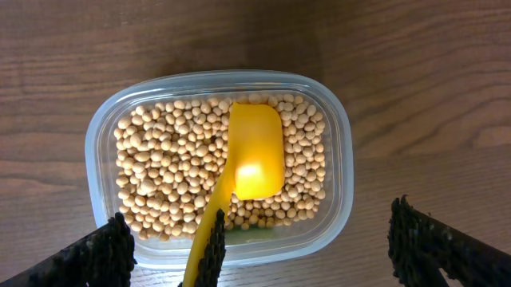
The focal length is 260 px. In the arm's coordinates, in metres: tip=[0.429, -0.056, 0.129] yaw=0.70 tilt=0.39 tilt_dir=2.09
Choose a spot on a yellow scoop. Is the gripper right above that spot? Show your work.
Yellow scoop: at (255, 151)
Going straight down, the gripper lands at: (245, 195)
Error right in the picture ≈ 0.005 m
Error up in the picture ≈ 0.026 m
Picture right, in the arm's axes = (cos(yaw), sin(yaw)) = (cos(0.70), sin(0.70)) = (0.765, 0.644)
Picture up, in the arm's axes = (-sin(yaw), cos(yaw)) = (-0.644, 0.765)
Move = error right × picture right + error up × picture up = 0.005 × (0.765, 0.644) + 0.026 × (-0.644, 0.765) = (-0.013, 0.023) m
Target = tip + move = (0.429, -0.056) + (-0.013, 0.023) = (0.416, -0.033) m
Length of the move = √((-0.013)² + 0.023²) = 0.026 m
Lined up (within 0.02 m)? 0.026 ≥ 0.02, so no
